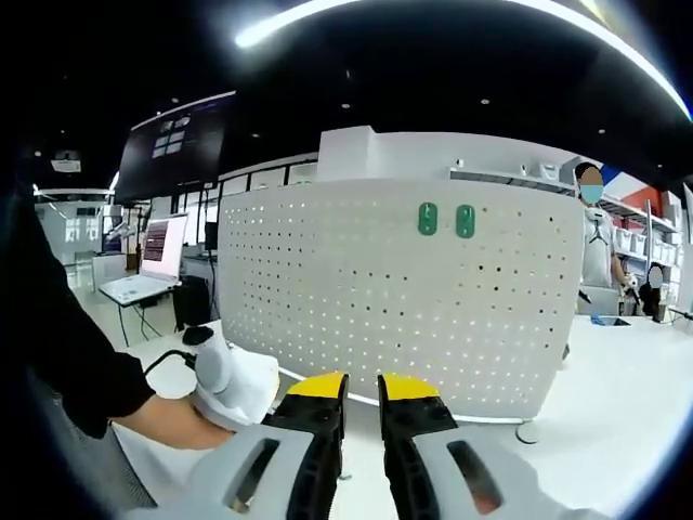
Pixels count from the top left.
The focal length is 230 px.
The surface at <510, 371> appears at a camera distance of 0.261 m.
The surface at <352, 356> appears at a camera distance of 0.359 m.
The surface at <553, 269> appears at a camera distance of 0.230 m.
